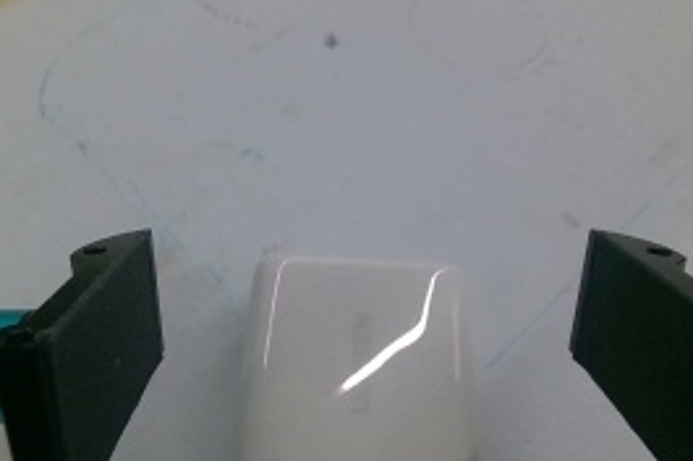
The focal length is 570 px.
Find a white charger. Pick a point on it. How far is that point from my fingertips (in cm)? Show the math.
Where the fingertips would meet: pixel (368, 291), depth ≈ 11.2 cm
White charger: pixel (356, 415), depth ≈ 10.7 cm
Forward = object depth − fingertip depth = 10.7 − 11.2 = -0.5 cm
Right of the fingertips ≈ -0.3 cm
Down from the fingertips ≈ 2.3 cm
Straight-line distance = √(forward² + right² + down²) = √((-0.5)² + (-0.3)² + 2.3²) = 2.4 cm
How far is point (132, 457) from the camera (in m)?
0.126
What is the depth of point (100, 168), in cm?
17.0
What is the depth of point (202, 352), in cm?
13.9
